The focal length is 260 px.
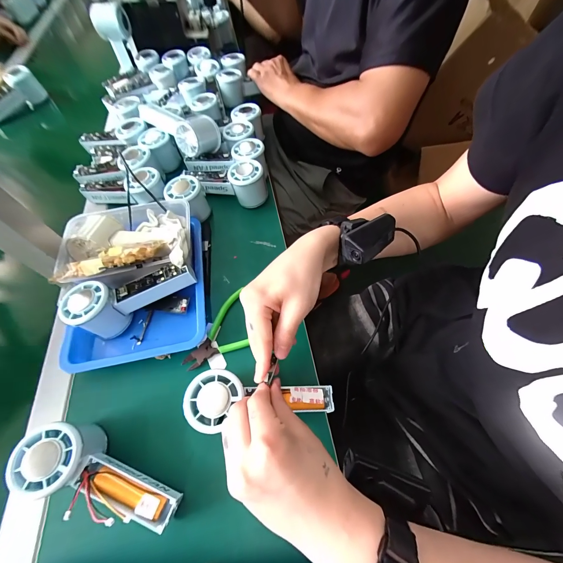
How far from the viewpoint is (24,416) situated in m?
0.57

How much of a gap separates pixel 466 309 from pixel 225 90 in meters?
0.64

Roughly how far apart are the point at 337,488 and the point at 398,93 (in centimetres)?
49.1

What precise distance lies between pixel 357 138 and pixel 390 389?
384 mm

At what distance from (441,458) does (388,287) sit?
232 millimetres

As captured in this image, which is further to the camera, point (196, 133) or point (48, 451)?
point (196, 133)

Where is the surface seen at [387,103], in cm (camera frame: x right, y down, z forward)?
(15.9, -26.6, 39.6)

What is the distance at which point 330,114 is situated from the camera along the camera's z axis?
45.3 centimetres

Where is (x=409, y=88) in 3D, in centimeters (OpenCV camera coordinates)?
(18.9, -28.6, 39.2)

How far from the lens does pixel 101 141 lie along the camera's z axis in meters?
0.51

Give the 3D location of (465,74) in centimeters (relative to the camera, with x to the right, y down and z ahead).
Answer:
(61.9, -69.4, 88.6)

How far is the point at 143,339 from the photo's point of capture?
13.60 inches

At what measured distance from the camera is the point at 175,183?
1.350 feet

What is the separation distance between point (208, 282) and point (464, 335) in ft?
1.12

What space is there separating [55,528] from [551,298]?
0.50 meters

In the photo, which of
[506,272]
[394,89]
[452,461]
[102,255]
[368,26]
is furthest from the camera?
[368,26]

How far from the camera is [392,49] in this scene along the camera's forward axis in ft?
1.22

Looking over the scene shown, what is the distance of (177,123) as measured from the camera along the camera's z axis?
46.6cm

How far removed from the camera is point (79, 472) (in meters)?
0.25

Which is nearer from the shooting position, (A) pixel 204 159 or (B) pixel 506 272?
(B) pixel 506 272

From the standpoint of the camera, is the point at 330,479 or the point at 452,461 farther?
the point at 452,461

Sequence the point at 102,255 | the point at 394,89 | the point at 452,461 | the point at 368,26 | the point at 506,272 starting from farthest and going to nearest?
1. the point at 368,26
2. the point at 394,89
3. the point at 102,255
4. the point at 452,461
5. the point at 506,272

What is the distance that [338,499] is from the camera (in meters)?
0.19
